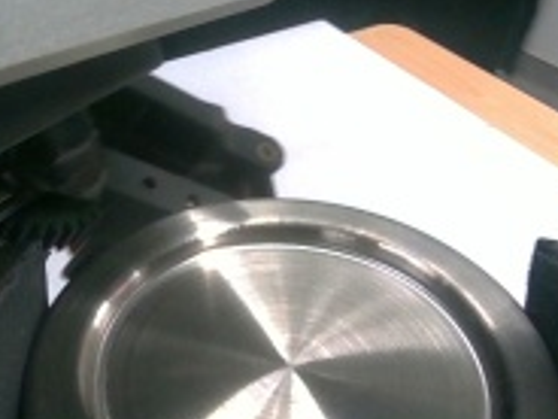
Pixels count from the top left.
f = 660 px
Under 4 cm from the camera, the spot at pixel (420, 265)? no
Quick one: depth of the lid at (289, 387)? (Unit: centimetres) approx. 8.0 cm
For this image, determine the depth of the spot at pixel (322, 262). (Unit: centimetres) approx. 9.5 cm
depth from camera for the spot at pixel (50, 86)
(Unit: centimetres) approx. 7.9 cm
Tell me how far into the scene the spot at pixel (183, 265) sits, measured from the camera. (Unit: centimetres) approx. 9.1 cm
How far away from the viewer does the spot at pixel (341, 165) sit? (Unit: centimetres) approx. 46.6 cm
